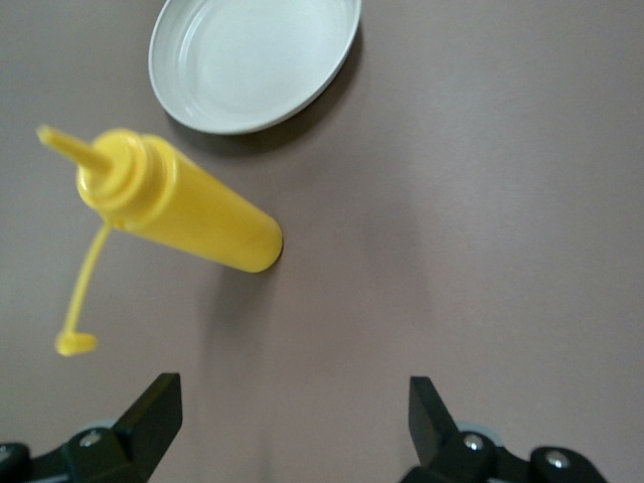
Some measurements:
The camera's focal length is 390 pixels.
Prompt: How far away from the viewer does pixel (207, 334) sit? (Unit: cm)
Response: Somewhere near 30.8 centimetres.

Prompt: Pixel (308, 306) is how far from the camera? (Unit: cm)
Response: Around 28.9 centimetres.

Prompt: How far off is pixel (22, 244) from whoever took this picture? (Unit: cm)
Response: 39.1 centimetres.

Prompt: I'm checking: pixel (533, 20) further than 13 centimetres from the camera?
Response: yes

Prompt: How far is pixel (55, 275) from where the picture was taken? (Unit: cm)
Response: Approximately 36.9 centimetres.

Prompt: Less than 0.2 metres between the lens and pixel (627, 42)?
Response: no

